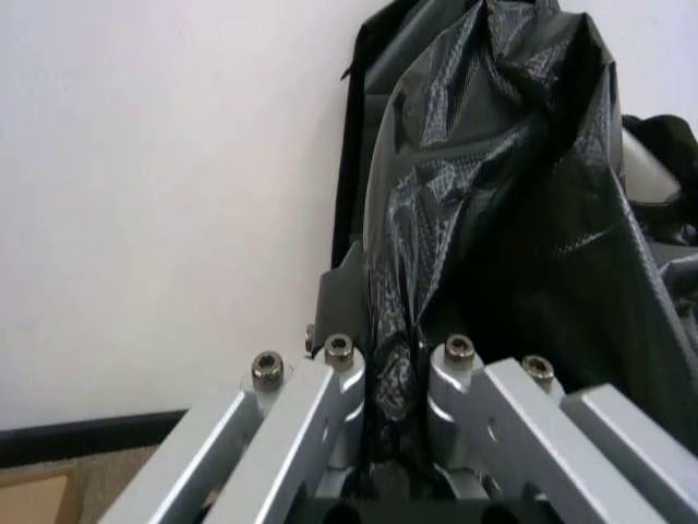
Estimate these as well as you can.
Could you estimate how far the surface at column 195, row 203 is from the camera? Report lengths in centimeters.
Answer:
The depth is 41.7 centimeters.
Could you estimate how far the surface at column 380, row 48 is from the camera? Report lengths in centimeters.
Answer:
Roughly 36.3 centimeters.
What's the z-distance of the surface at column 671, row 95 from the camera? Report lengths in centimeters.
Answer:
The camera is 51.2 centimeters from the surface at column 671, row 95.
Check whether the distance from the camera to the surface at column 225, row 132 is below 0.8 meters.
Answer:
yes
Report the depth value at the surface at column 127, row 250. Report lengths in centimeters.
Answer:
About 42.0 centimeters.
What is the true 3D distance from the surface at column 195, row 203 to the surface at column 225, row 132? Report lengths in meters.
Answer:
About 0.075 meters apart.
